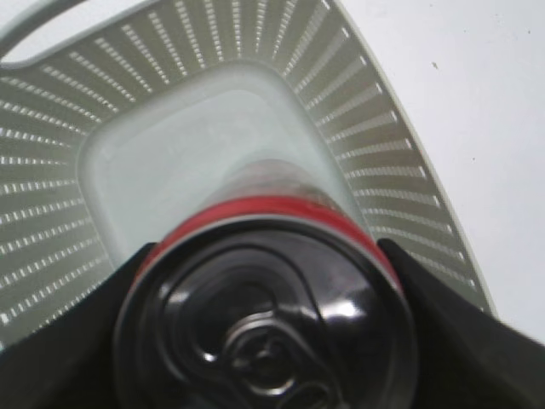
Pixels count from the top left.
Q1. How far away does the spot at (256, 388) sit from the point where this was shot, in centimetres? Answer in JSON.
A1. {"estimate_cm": 7.6}

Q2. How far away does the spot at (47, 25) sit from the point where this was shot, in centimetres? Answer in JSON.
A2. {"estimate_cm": 21.9}

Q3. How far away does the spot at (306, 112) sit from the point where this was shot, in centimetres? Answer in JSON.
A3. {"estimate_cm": 21.5}

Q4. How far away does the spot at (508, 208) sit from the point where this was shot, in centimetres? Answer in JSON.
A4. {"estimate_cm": 23.3}

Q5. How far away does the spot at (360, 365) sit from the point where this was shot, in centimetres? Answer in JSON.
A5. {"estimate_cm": 7.8}

